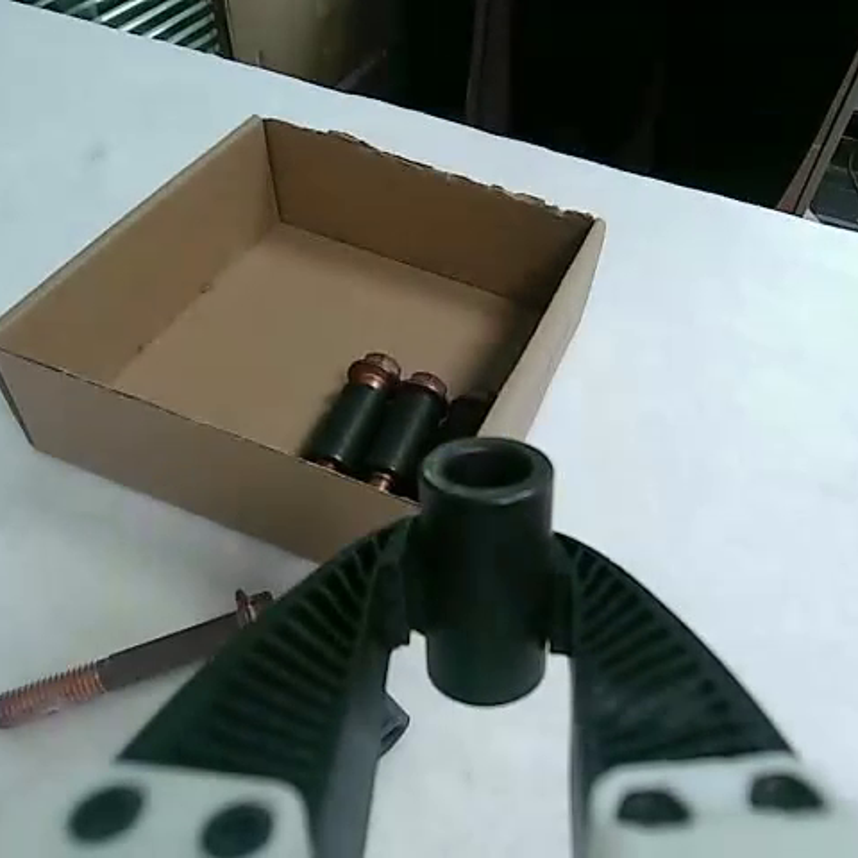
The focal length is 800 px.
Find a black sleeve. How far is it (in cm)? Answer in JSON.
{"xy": [487, 537], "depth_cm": 11.5}
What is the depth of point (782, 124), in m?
0.816
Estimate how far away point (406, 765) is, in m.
0.224
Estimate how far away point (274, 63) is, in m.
1.093
